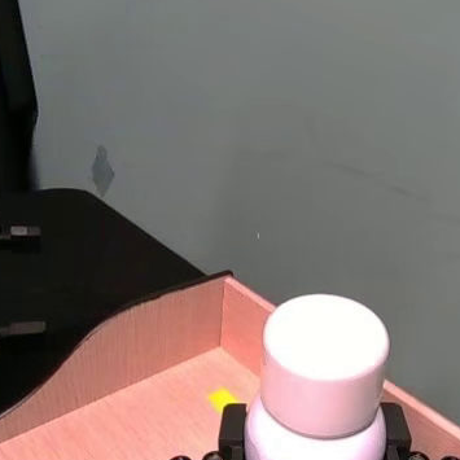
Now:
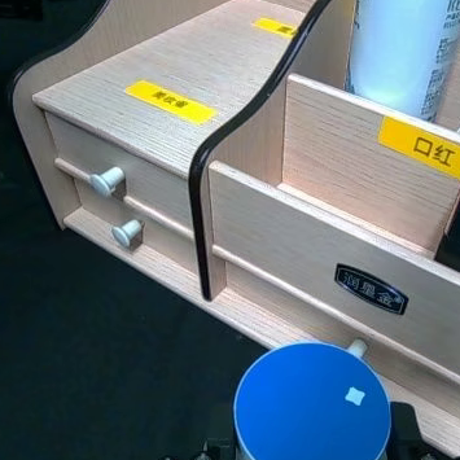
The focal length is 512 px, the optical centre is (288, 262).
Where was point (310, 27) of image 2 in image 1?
out of view
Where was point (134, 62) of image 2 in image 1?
[57, 439]
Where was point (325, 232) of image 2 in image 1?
out of view
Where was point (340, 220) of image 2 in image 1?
out of view
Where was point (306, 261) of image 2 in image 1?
out of view
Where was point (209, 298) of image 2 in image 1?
out of view
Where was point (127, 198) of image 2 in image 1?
out of view
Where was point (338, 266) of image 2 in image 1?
out of view
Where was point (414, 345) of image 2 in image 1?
out of view
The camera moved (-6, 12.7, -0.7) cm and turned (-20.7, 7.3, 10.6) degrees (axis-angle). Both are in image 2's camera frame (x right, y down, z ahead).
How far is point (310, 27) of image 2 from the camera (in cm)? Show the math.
Match in image 1: out of view, so can't triangulate
Depth ≈ 22.6 cm
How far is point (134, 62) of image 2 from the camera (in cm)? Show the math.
Match in image 1: (57, 439)
Lens distortion: small
Without the rotation = (57, 439) rotated by (20.7, -7.3, -10.6) degrees = (14, 297)
Disparity in y = 297 − 62 = 235 px
Pixels from centre = 297 − 262 = 35 px
Depth = (focal length × move down − pixels from centre × move ahead) ÷ disparity = (512 × 12.7 − 35 × (-0.7)) ÷ 235 = (6502.4 − (-24.5)) ÷ 235 = 6526.9 ÷ 235 = 27.8 cm
